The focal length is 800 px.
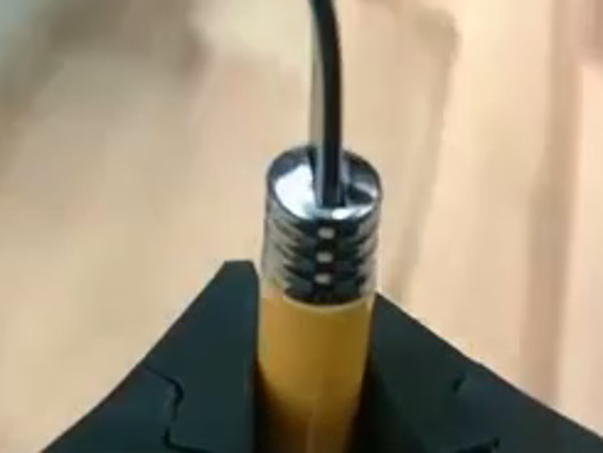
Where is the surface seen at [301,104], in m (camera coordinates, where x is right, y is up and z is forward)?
(-0.001, 0.039, 0.254)

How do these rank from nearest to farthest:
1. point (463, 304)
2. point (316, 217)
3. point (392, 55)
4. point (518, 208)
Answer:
point (316, 217)
point (463, 304)
point (518, 208)
point (392, 55)

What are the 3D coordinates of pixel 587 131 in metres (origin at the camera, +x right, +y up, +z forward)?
(0.093, 0.032, 0.271)

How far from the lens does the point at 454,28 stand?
285 millimetres

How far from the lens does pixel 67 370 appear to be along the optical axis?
19.6cm

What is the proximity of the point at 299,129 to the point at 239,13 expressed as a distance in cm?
5.2

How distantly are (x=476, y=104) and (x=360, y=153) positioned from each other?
47mm

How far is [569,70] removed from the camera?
0.285 meters

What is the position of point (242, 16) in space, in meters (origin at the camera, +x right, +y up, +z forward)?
(-0.021, 0.072, 0.269)

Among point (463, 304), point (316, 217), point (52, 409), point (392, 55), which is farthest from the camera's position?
point (392, 55)

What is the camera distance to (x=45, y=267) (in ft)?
0.682

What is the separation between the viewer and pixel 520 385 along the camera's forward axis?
0.721 feet

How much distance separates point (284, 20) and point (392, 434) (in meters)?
0.220

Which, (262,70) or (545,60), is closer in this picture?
(262,70)

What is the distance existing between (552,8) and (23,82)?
19.3 centimetres

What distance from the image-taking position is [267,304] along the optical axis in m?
0.074

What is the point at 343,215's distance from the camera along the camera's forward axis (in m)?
0.069

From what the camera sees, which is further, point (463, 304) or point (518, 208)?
point (518, 208)

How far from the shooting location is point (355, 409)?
0.251ft

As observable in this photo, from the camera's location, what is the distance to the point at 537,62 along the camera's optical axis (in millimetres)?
284

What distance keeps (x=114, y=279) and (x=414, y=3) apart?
15.2cm

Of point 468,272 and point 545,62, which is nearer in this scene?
point 468,272

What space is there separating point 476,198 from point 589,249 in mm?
35
